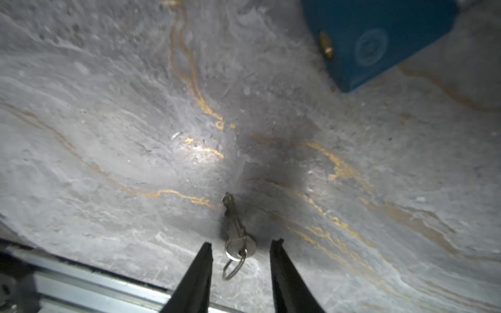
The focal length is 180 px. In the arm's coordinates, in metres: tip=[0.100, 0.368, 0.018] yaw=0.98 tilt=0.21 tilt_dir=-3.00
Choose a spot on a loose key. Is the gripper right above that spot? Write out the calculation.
Loose key: at (235, 233)
Spot straight below the gripper: (242, 237)
Offset right in the picture ≈ -0.004 m
Offset up in the picture ≈ 0.002 m
Picture right, in the arm's axes = (cos(yaw), sin(yaw)) = (cos(0.98), sin(0.98)) = (0.557, 0.830)
Picture up, in the arm's axes = (-sin(yaw), cos(yaw)) = (-0.830, 0.557)
Move = offset right * picture right + offset up * picture up = -0.004 * (0.557, 0.830) + 0.002 * (-0.830, 0.557) = (-0.004, -0.002) m
Target = tip + move = (0.100, 0.368) + (-0.004, -0.002) = (0.096, 0.366) m
Length of the move = sqrt((-0.004)^2 + (-0.002)^2) = 0.004 m
Lined up (within 0.02 m)? 0.004 < 0.02, so yes
